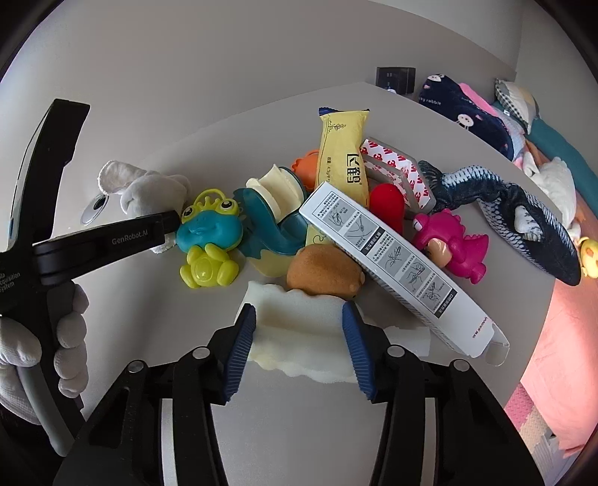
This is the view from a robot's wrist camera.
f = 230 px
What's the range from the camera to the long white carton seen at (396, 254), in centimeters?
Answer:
12.0 cm
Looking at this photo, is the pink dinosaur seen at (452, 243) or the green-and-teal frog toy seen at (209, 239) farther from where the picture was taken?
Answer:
the green-and-teal frog toy
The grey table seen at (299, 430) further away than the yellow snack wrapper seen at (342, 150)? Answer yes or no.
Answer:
no
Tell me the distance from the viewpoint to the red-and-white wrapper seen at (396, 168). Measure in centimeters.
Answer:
19.0 cm
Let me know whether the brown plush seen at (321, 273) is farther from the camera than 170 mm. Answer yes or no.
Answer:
no
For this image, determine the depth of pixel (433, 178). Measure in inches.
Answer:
7.5 in
